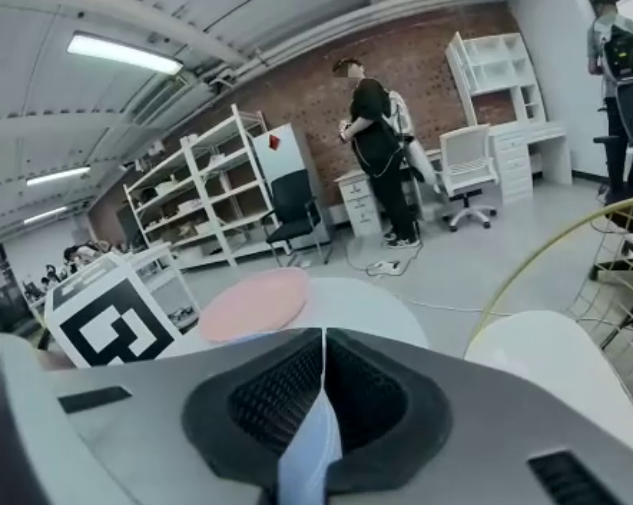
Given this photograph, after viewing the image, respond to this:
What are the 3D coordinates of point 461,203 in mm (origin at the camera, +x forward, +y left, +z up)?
(2170, -1679, 524)

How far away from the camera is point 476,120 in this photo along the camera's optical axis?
183.8 centimetres

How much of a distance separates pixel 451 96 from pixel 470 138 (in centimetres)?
125.0

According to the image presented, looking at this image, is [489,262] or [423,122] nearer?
[489,262]

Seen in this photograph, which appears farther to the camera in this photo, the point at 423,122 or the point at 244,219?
the point at 244,219

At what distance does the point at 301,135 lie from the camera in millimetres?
2436

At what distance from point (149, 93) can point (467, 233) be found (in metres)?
4.211

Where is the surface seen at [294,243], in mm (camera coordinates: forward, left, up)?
(2839, 291, 110)

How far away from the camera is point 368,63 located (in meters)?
2.084

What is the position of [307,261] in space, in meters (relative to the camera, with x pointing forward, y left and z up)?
(2.403, 0.103, -0.096)

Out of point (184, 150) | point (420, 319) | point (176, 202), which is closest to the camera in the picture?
point (420, 319)

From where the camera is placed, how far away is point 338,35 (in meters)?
1.875

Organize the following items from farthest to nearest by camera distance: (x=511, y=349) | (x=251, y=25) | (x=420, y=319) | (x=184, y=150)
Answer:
1. (x=184, y=150)
2. (x=251, y=25)
3. (x=420, y=319)
4. (x=511, y=349)

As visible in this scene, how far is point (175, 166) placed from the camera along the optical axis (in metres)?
3.089

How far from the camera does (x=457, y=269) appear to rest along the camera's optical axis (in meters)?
1.328

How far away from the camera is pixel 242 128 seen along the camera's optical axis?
2250mm

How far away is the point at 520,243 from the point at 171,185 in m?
4.299

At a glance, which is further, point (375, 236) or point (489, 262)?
point (375, 236)

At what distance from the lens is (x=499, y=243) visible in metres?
1.350

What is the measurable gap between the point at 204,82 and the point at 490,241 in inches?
149.31

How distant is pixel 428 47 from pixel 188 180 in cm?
373.6

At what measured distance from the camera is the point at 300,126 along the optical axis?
8.769 ft

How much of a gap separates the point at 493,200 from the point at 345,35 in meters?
2.755
